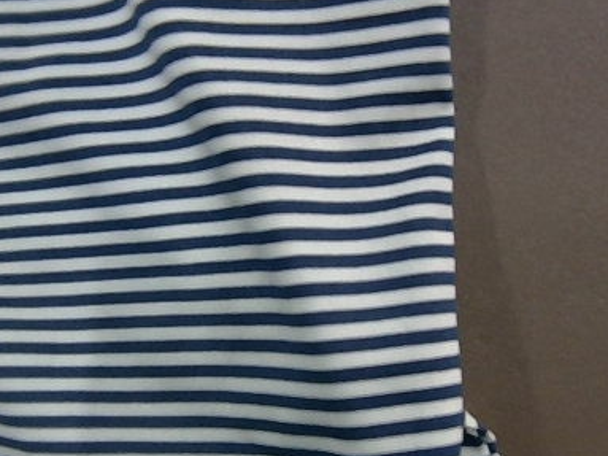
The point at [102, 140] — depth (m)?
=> 0.205 metres
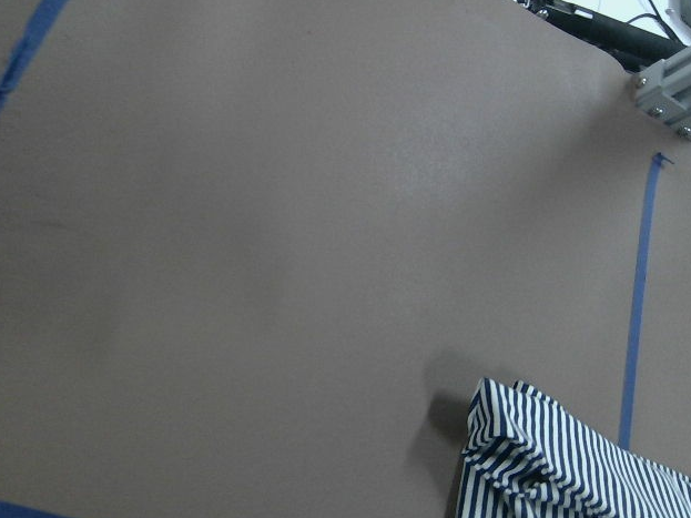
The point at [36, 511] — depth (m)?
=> 0.211 metres
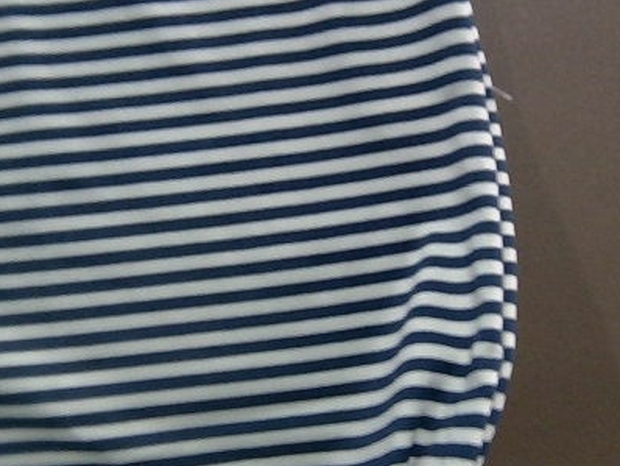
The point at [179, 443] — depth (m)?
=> 0.174 metres
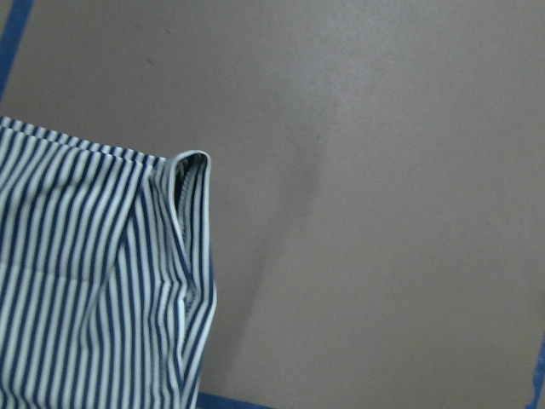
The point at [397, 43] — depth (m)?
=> 0.267 metres
